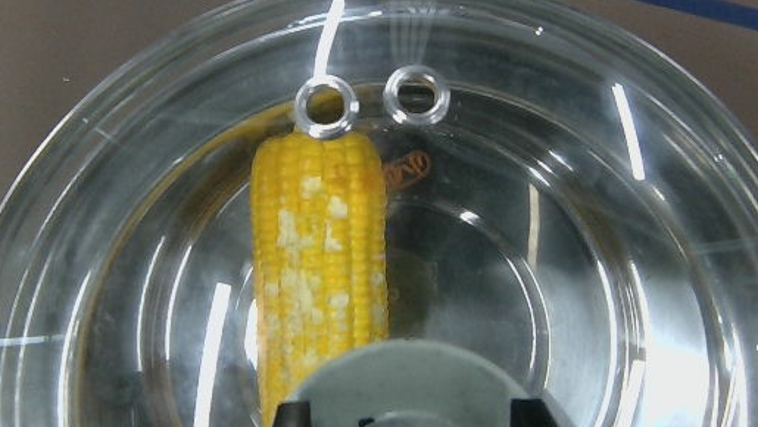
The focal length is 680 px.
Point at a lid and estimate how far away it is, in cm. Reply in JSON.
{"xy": [593, 234], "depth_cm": 25.0}
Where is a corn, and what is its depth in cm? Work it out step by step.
Pixel: (318, 190)
Opposite edges: (255, 280), (385, 275)
Size in the image = √((385 − 255)² + (280 − 275)²) = 130 px
Real size ≈ 4.7 cm
Depth = focal length × real size ÷ size in the image = 680 × 4.7 ÷ 130 = 24.6 cm
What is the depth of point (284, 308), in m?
0.243
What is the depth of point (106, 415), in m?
0.221
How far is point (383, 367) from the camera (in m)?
0.155
